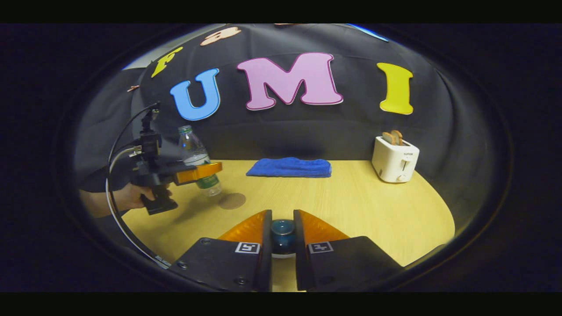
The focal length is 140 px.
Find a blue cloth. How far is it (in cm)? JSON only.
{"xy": [286, 167], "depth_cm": 64.3}
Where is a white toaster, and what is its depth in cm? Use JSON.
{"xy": [395, 157], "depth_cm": 37.8}
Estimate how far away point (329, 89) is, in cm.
46.3
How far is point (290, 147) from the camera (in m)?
0.68
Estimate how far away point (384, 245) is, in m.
0.21
